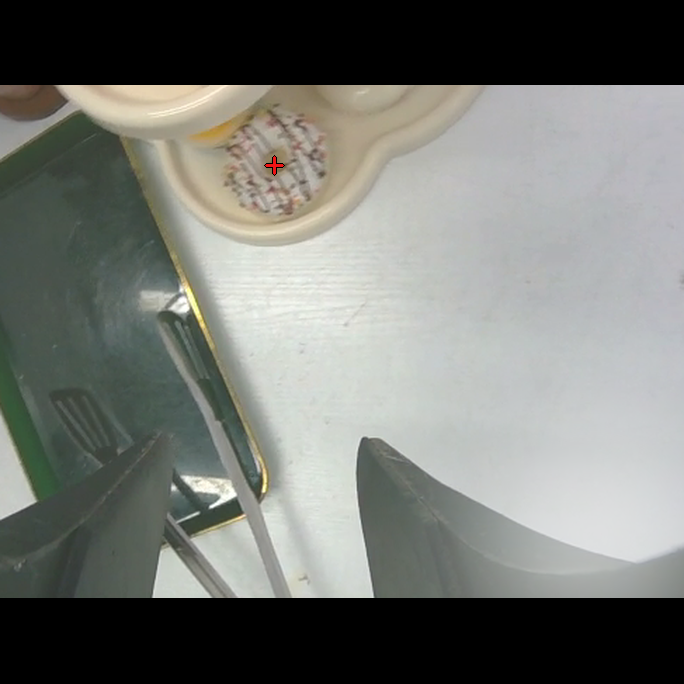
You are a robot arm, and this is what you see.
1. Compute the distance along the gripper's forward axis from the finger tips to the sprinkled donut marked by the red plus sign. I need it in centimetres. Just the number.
24.9
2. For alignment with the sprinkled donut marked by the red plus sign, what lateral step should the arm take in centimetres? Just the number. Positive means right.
+0.3
